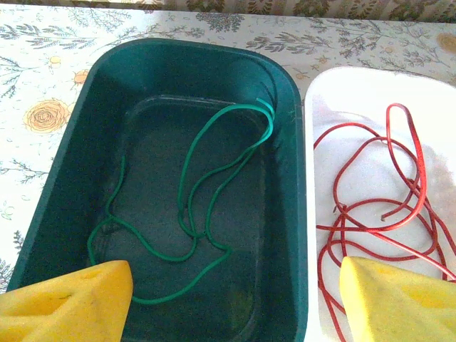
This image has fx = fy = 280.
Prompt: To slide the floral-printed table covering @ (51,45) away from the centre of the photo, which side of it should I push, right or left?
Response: right

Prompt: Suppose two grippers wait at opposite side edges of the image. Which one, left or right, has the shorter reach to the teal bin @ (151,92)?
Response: left

